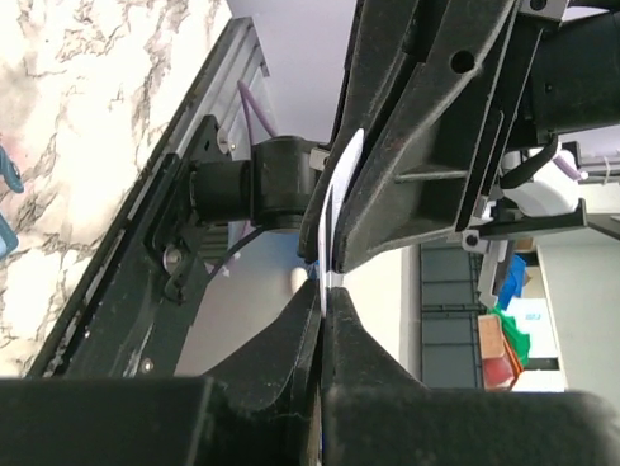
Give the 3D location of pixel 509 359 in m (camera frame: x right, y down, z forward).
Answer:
(1.020, 0.650, 2.470)

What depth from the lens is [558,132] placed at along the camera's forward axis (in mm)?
251

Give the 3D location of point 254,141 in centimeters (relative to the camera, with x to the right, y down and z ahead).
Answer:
(-7.7, -12.8, 70.7)

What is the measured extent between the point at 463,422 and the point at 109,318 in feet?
1.32

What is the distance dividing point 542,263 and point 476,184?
3.50m

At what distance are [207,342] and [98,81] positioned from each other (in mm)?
282

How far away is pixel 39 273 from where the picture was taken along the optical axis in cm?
32.9

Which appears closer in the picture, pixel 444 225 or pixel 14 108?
pixel 444 225

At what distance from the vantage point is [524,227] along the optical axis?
53.1cm

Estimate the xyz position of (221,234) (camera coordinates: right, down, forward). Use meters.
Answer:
(-0.100, 0.002, 0.572)

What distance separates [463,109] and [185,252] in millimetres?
367

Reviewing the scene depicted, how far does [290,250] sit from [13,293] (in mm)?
560

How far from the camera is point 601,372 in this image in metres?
2.81

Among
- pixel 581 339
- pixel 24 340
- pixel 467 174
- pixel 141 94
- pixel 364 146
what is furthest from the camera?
pixel 581 339

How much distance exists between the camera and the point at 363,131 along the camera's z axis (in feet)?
0.49

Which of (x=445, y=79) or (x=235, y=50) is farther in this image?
(x=235, y=50)

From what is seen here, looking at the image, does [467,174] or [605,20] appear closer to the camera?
[467,174]

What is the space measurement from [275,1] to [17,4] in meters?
0.42

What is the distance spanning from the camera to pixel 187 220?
498mm

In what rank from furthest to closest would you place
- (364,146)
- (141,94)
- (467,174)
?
1. (141,94)
2. (467,174)
3. (364,146)

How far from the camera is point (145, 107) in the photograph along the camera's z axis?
0.46m

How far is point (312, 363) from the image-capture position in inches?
3.49

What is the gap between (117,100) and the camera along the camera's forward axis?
41.5 centimetres
